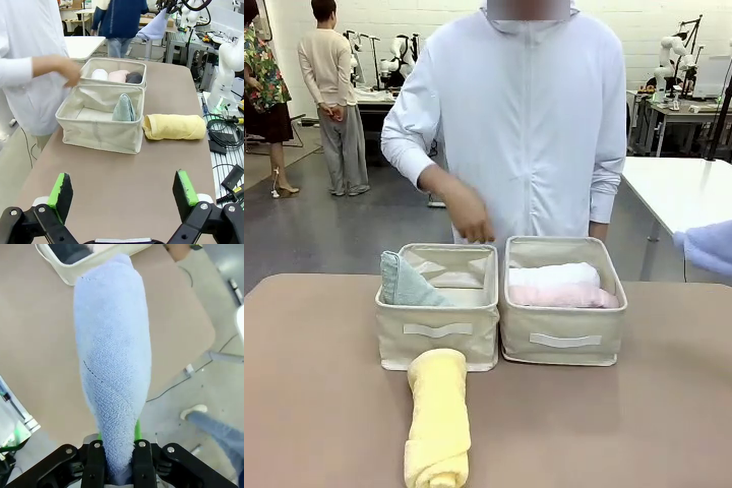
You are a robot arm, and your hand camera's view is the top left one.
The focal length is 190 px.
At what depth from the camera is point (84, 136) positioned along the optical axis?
0.62m

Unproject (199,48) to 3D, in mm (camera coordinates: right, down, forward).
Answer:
(987, -940, 2152)

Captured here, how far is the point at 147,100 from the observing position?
87.3 centimetres

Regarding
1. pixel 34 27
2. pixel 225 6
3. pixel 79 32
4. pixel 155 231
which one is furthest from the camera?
pixel 79 32

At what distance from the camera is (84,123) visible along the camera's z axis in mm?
570

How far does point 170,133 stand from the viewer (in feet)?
2.18

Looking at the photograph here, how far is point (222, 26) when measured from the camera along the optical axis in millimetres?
2079

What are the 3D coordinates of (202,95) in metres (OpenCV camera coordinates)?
(0.550, -0.187, 1.207)

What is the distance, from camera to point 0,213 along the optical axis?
1.19m

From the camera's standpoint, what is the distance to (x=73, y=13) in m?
3.89

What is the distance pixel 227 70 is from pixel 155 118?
2.026 feet

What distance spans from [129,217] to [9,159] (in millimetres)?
1631

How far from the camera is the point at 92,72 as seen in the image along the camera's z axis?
0.92 m

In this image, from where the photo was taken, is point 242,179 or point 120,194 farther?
point 242,179

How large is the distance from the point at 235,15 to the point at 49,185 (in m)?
2.69

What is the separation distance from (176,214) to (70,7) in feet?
15.34

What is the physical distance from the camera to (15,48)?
555 millimetres

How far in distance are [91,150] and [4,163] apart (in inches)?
57.03

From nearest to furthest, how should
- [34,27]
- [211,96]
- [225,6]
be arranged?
1. [34,27]
2. [211,96]
3. [225,6]

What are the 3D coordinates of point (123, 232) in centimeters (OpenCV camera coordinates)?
(0.7, 28.6, 43.1)

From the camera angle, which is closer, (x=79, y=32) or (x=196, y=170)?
(x=196, y=170)

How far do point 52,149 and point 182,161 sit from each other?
17.72 inches
